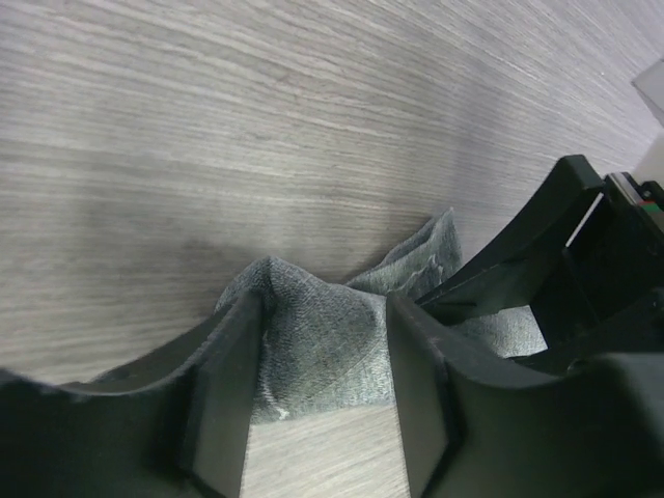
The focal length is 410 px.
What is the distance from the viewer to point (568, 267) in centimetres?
19.5

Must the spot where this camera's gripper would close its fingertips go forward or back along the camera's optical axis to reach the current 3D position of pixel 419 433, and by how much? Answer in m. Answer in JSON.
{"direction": "back", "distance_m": 0.055}

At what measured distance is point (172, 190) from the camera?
0.150 m

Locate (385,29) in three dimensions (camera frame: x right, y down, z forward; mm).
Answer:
(26, -111, 202)

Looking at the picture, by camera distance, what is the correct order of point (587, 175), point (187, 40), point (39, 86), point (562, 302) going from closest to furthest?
point (39, 86), point (187, 40), point (587, 175), point (562, 302)

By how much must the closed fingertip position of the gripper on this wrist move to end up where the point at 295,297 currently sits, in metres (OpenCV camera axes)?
(-0.012, 0.000, 0.015)

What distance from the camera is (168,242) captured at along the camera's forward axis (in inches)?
5.96

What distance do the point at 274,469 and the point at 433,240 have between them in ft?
0.479

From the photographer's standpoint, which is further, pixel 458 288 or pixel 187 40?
pixel 458 288

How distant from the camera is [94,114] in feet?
0.430

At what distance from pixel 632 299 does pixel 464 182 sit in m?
0.126

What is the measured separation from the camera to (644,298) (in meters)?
0.137

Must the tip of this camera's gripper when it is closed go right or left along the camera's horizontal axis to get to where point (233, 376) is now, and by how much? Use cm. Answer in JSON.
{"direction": "left", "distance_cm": 2.1}

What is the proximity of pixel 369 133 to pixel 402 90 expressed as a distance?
33 mm

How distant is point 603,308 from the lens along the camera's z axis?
0.572 ft

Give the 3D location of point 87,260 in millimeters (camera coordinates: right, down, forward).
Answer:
(-83, 3, 136)

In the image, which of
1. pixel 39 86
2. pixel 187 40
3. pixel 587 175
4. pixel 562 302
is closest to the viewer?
pixel 39 86

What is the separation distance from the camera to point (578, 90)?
0.345 meters

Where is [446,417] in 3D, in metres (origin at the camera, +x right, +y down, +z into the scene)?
(0.020, 0.030, 0.073)

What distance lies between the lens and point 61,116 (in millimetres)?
126

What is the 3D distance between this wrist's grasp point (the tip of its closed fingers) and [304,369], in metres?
0.031

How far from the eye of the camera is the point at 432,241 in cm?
23.2

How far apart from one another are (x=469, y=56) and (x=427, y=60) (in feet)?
0.131

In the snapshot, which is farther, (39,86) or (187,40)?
(187,40)

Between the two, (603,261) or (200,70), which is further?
(603,261)

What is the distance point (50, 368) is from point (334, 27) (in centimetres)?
17.7

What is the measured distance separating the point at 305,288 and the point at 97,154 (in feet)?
0.289
